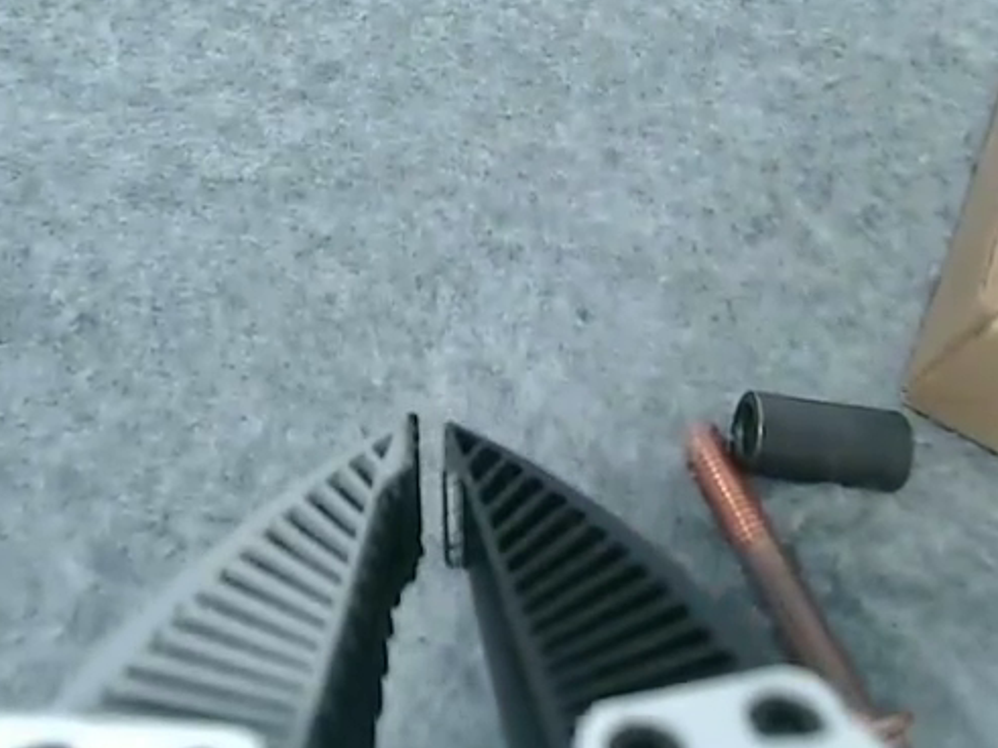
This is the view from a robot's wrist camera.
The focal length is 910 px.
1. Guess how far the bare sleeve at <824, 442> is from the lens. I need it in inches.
around 7.5 in
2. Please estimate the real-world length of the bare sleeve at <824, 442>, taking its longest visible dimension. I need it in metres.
around 0.038 m
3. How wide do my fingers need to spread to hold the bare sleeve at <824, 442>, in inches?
around 0.7 in
